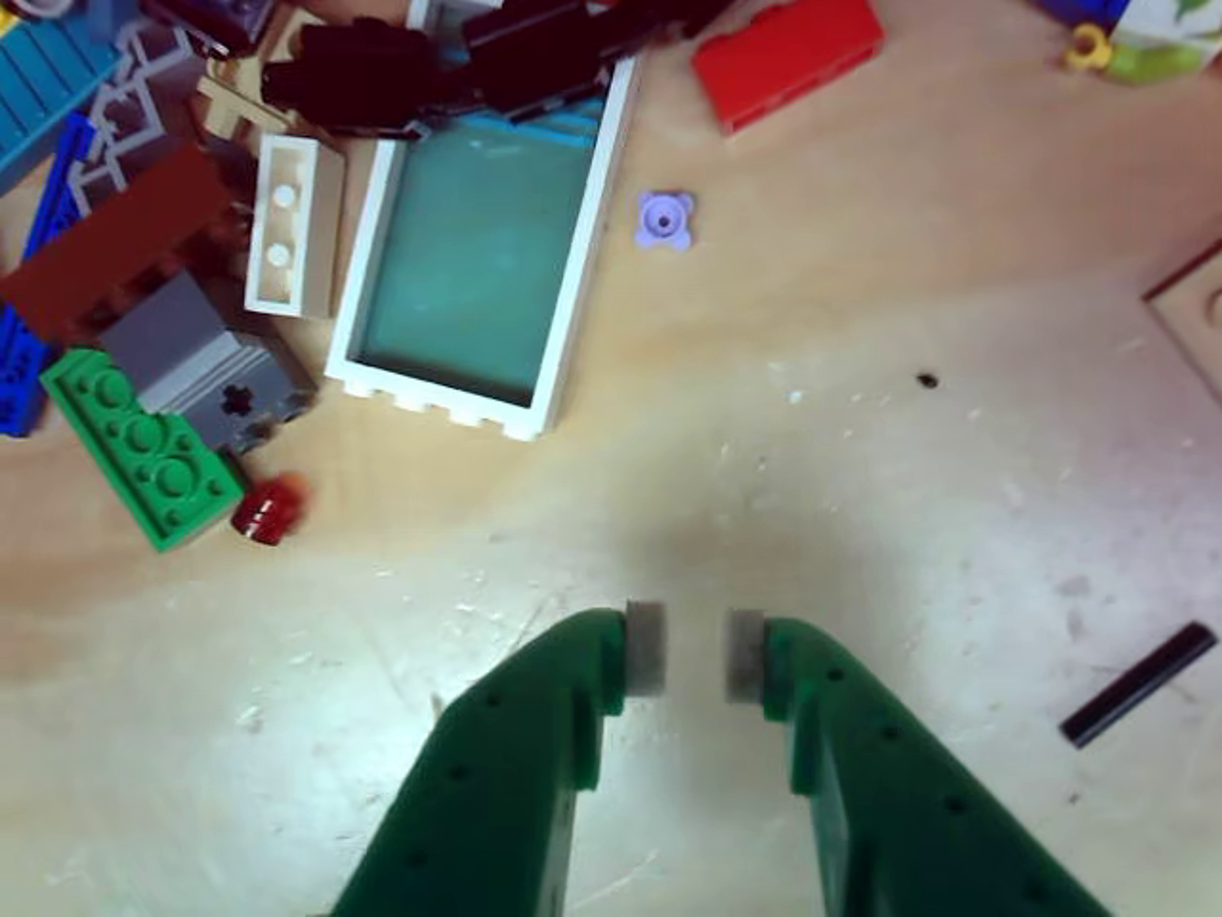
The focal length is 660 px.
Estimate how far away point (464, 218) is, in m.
0.163
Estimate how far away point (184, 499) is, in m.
0.167
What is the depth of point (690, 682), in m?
0.163
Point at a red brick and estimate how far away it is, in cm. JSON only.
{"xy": [787, 56], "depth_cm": 15.0}
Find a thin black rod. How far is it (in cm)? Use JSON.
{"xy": [1137, 686], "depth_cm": 15.1}
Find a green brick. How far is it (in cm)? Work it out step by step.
Position in the image: (119, 442)
Edges: (81, 348), (206, 526)
Apparent size = √((206 − 81)² + (526 − 348)²) = 218 px
True size ≈ 5.7 cm
Distance from the camera = focal length × true size ÷ apparent size = 660 × 5.7 ÷ 218 = 17.3 cm
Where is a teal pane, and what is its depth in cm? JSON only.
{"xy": [482, 270], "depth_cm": 16.3}
